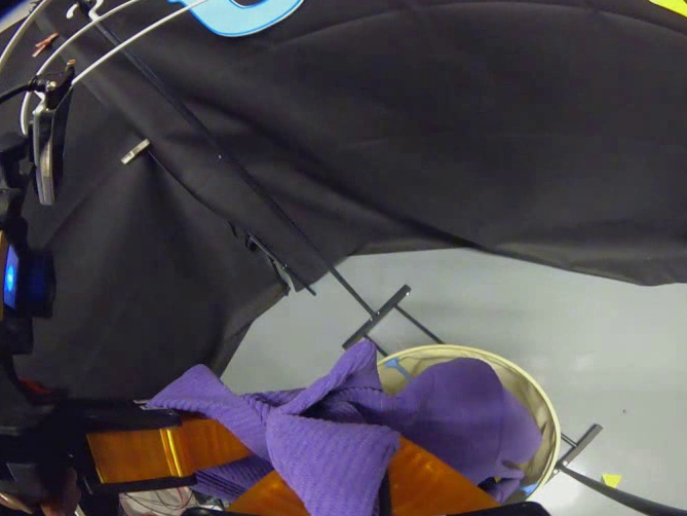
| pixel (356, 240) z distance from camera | 951 mm |
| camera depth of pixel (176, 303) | 1078 mm |
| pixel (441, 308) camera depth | 719 mm |
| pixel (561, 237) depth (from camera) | 629 mm |
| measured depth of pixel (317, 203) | 897 mm |
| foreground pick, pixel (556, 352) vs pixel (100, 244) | pixel (556, 352) |
